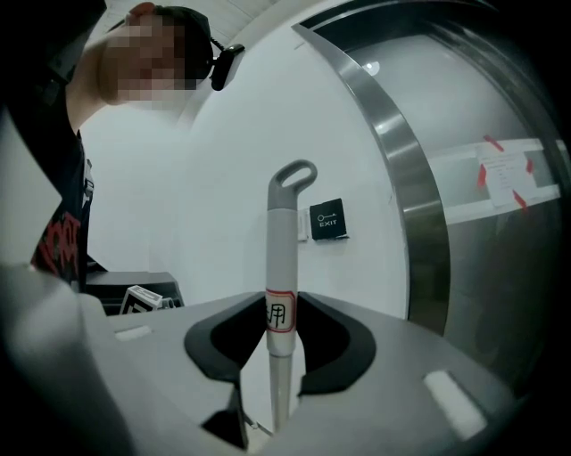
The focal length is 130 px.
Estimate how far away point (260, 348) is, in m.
0.410
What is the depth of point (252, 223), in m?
0.468
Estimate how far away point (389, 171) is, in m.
0.226
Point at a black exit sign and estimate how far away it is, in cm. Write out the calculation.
Position in the image: (326, 218)
Edges: (324, 202), (329, 238)
Apparent size = √((329 - 324)² + (238 - 202)²) = 36 px
Real size ≈ 8.6 cm
Distance from the camera = focal length × real size / apparent size = 130 × 8.6 / 36 = 31.1 cm
